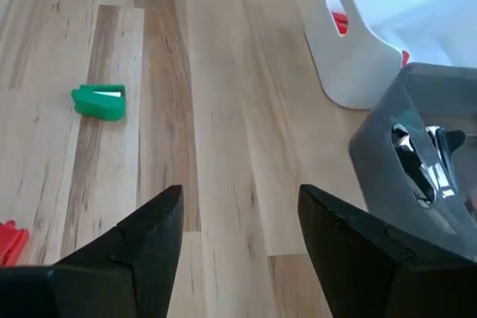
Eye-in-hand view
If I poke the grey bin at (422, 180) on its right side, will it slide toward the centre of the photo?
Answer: yes
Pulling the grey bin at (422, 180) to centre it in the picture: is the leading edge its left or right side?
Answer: left
